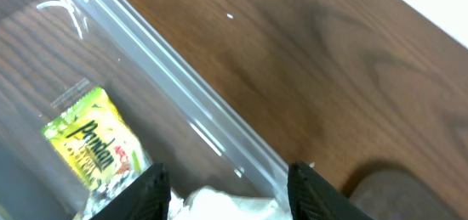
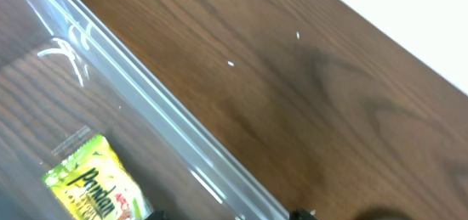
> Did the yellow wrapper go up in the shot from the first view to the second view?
no
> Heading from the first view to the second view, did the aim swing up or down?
up
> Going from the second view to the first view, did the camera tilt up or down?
down
